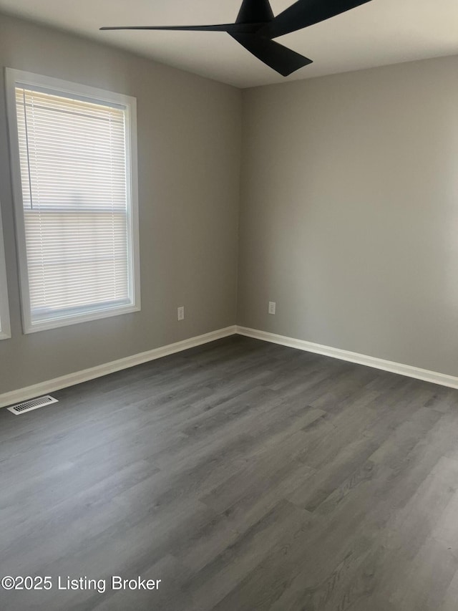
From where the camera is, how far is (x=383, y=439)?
2760 millimetres

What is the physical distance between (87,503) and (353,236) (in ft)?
9.69

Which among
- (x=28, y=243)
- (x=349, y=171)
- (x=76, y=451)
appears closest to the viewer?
(x=76, y=451)

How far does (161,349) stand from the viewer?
415 centimetres

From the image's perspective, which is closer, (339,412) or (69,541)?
(69,541)

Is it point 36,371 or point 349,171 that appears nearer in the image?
point 36,371

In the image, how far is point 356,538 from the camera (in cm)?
194

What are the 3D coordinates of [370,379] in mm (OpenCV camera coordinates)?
(1132, 596, 3693)

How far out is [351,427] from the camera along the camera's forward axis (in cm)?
289

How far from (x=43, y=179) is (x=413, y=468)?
2.88 metres

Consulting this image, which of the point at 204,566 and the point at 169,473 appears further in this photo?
the point at 169,473

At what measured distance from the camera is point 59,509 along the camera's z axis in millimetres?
2074

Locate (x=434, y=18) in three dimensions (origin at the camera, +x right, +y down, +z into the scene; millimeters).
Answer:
(1183, -1650, 2650)

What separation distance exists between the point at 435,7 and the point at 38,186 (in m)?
2.59

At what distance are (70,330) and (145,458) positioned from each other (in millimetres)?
1322

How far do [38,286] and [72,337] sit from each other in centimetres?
47

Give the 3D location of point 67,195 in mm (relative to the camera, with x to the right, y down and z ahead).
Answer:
(-1134, -775, 3240)

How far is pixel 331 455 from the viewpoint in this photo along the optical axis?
8.45 ft

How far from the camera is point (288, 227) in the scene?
14.4 feet

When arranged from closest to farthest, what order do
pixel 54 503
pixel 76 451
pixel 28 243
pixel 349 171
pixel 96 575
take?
1. pixel 96 575
2. pixel 54 503
3. pixel 76 451
4. pixel 28 243
5. pixel 349 171

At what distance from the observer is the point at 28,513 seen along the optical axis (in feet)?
6.68

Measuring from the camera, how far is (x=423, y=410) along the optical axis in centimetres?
316

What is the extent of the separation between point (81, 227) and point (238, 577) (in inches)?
100
